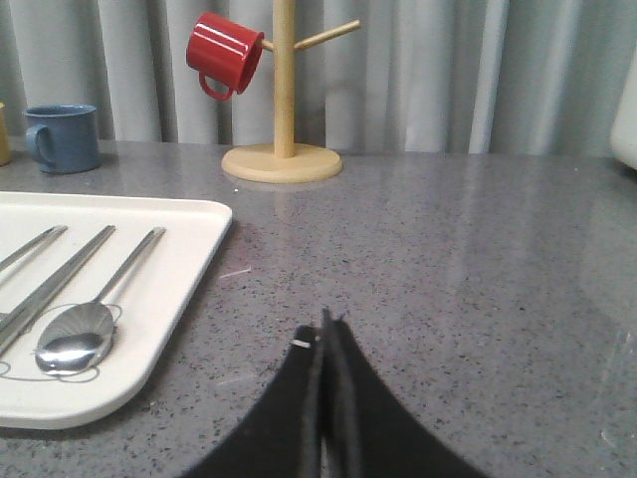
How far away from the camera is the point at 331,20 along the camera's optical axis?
627 millimetres

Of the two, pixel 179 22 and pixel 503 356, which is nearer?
pixel 503 356

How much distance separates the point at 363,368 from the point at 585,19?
69.3 cm

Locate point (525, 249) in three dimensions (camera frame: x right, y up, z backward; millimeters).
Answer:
(170, -18, -400)

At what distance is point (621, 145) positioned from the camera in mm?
577

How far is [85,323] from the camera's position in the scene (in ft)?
0.895

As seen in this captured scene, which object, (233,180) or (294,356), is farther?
(233,180)

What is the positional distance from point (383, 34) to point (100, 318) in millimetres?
517

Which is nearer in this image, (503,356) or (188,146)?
(503,356)

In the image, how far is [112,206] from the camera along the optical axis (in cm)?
44.9

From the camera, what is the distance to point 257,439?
0.070 metres

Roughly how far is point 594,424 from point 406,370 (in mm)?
87

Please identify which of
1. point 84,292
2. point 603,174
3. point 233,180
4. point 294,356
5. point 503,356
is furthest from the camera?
point 603,174

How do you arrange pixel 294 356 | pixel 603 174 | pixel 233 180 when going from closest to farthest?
pixel 294 356 < pixel 233 180 < pixel 603 174

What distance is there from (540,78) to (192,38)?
17.67 inches

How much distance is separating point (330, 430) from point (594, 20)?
0.711 meters

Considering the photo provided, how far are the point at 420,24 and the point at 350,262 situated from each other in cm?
39.3

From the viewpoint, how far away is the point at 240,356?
0.871 ft

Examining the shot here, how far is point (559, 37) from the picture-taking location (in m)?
0.626

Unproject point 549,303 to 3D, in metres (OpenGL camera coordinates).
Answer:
(0.154, -0.050, -0.324)

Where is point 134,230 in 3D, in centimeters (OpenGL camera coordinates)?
(-15.2, -0.3, -41.3)

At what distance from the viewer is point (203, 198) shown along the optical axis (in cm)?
49.3

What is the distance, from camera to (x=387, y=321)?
0.299m
